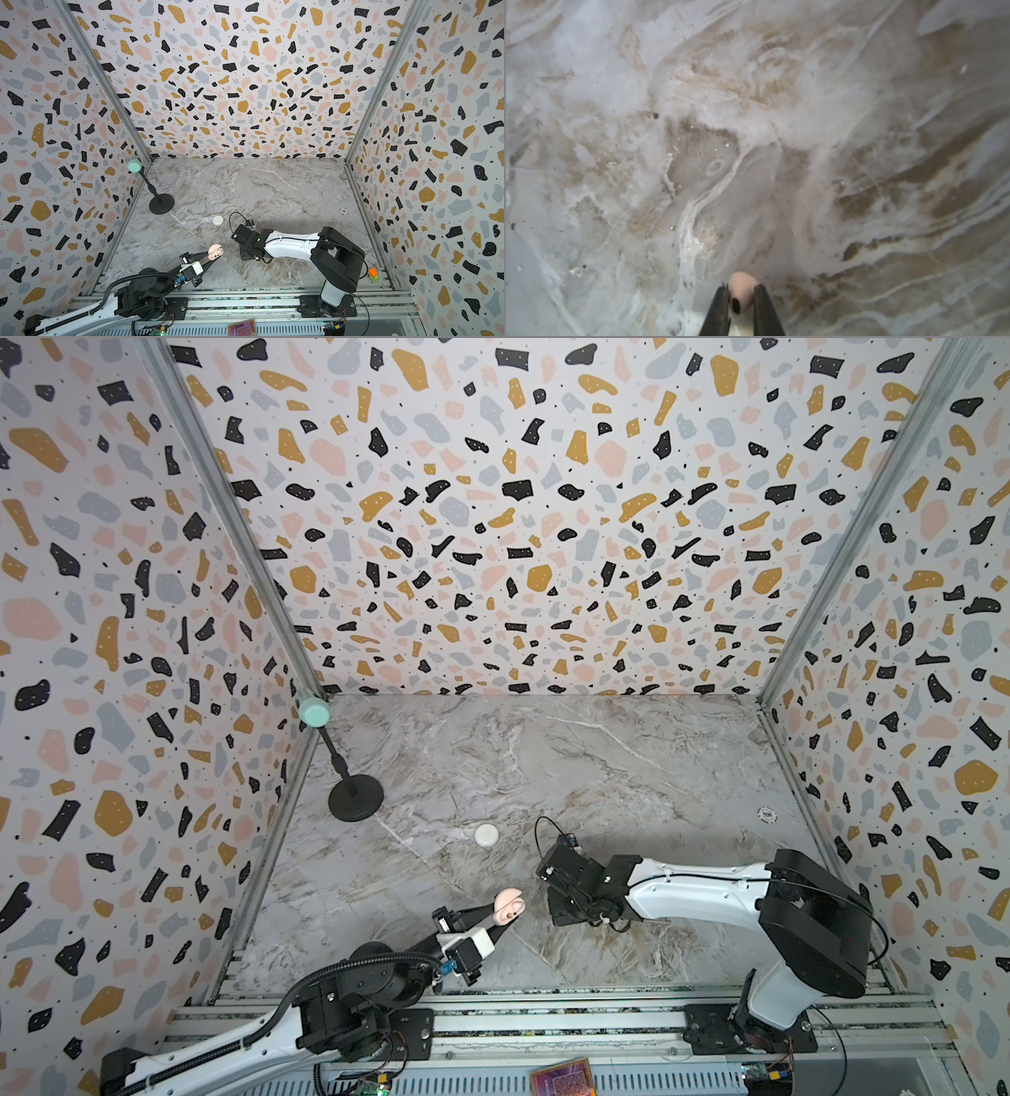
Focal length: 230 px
fingers to the pink earbud at (740, 281) forward along the tool axis (cm):
0.9
